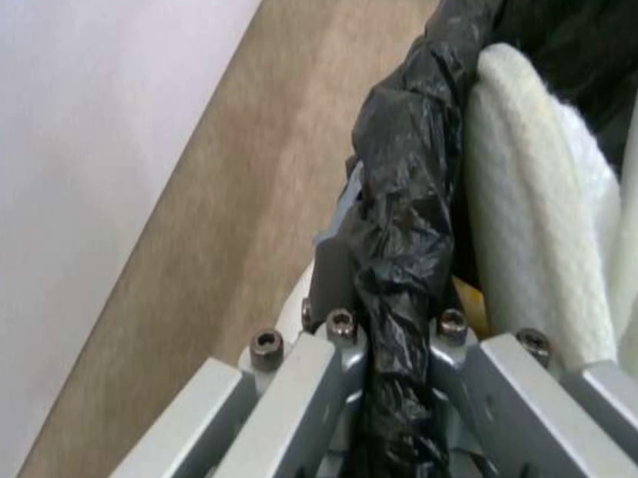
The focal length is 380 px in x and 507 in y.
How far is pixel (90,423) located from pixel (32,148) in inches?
10
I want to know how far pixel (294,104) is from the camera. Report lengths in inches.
27
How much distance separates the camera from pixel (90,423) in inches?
17
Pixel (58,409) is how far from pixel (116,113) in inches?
10
